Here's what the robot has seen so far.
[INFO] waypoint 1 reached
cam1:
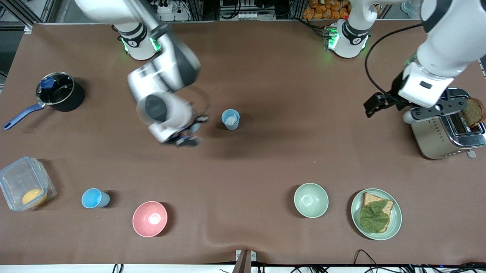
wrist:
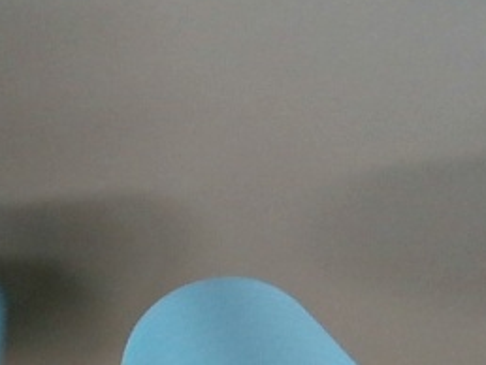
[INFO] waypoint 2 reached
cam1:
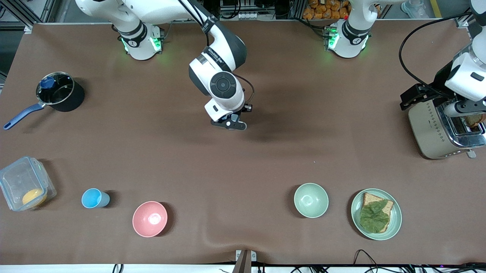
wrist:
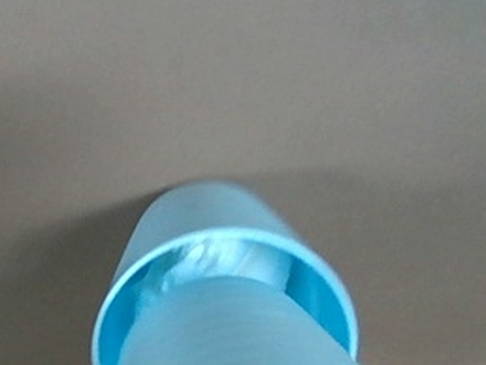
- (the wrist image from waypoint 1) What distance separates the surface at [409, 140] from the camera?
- Roughly 333 millimetres
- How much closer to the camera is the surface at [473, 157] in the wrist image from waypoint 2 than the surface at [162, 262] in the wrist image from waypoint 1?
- 54 millimetres
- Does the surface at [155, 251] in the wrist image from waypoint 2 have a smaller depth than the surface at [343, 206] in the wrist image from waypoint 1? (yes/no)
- Yes
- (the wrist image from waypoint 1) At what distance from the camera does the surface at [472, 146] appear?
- Roughly 337 millimetres
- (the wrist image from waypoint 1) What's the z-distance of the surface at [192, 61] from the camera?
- Roughly 311 millimetres
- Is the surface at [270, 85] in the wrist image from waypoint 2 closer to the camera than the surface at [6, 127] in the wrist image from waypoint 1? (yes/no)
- Yes
